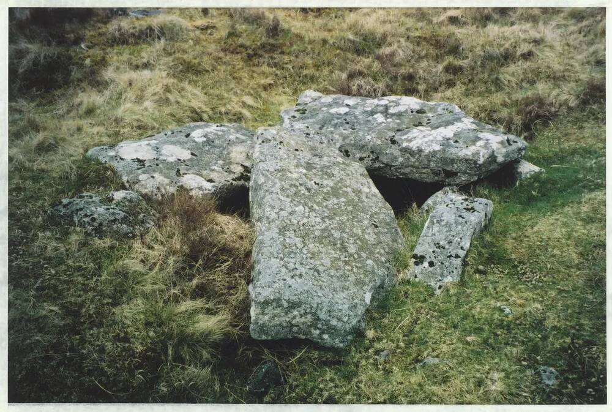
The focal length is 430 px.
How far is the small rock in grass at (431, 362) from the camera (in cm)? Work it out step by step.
Opposite edges: (419, 363), (441, 361)
Physical size: about 18.3 cm
Size in pixels = sqrt((441 - 419)^2 + (363 - 361)^2) = 22 px
Depth = focal length * physical size / size in pixels = 430 * 18.3 / 22 = 357.7 cm
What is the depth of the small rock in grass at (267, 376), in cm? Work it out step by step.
Opposite edges: (247, 382), (283, 382)
Physical size: about 29.9 cm
Size in pixels = 283 - 247 = 36 px
Depth = focal length * physical size / size in pixels = 430 * 29.9 / 36 = 357.1 cm
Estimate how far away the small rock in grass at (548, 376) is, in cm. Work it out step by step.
Opposite edges: (539, 374), (558, 374)
Physical size: about 14.8 cm
Size in pixels = 558 - 539 = 19 px
Depth = focal length * physical size / size in pixels = 430 * 14.8 / 19 = 334.9 cm
